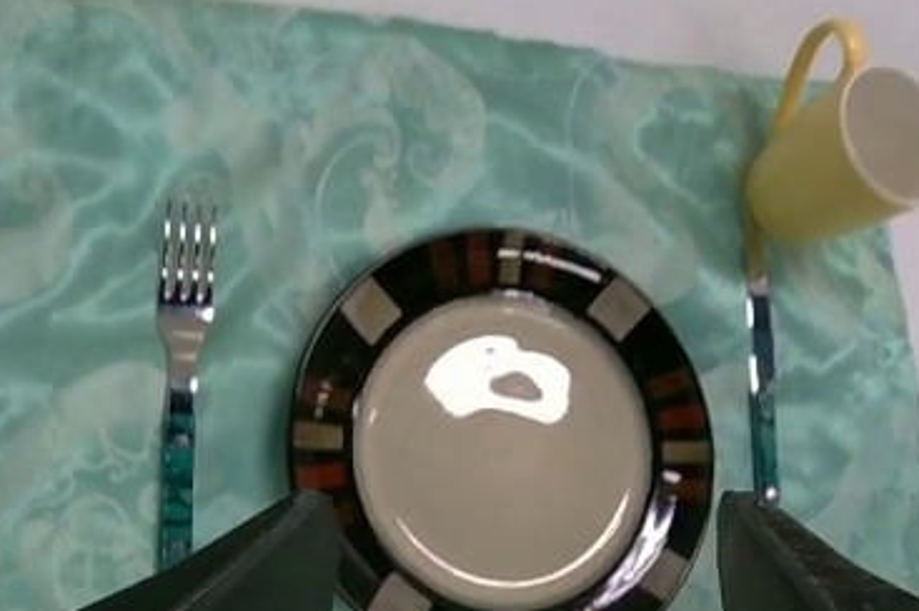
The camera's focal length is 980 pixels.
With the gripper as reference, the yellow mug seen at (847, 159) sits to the right.
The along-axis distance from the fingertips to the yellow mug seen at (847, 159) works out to 33.6 cm.
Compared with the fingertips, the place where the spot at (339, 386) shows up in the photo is higher.
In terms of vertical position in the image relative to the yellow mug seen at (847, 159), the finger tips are further down.
